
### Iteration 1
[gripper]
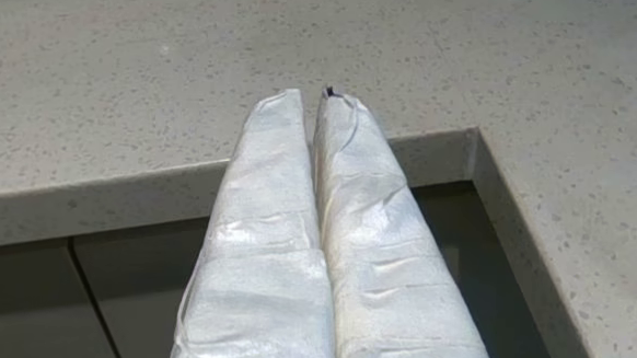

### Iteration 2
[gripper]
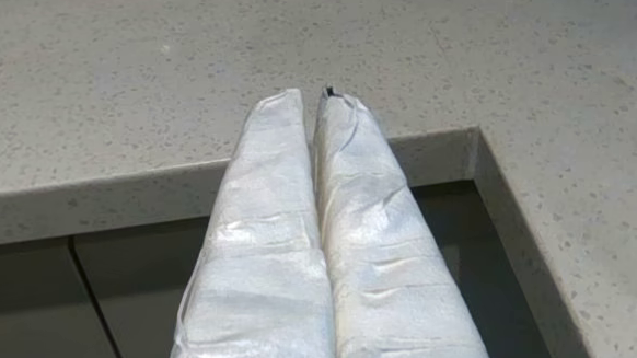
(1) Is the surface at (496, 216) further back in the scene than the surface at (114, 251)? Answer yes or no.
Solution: No.
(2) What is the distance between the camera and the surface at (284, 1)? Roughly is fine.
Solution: It's roughly 0.43m from the lens.
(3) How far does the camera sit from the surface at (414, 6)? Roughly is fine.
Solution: That's 0.42m.
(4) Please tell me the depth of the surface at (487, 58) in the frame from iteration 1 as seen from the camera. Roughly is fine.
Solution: Roughly 0.38m.
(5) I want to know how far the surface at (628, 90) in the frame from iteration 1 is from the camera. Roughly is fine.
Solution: The depth is 0.36m.
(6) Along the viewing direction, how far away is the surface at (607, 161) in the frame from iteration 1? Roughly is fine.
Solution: Looks like 0.33m.
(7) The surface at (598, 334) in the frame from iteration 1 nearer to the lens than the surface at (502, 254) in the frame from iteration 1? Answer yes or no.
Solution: Yes.
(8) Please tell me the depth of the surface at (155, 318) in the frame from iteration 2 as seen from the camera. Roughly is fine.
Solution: 0.44m, roughly.
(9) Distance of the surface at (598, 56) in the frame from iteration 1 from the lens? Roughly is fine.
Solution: 0.38m, roughly.
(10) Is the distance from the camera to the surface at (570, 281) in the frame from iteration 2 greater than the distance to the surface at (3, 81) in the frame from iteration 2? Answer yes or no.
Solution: No.
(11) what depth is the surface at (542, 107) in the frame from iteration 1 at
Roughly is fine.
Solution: I'd estimate 0.36m.
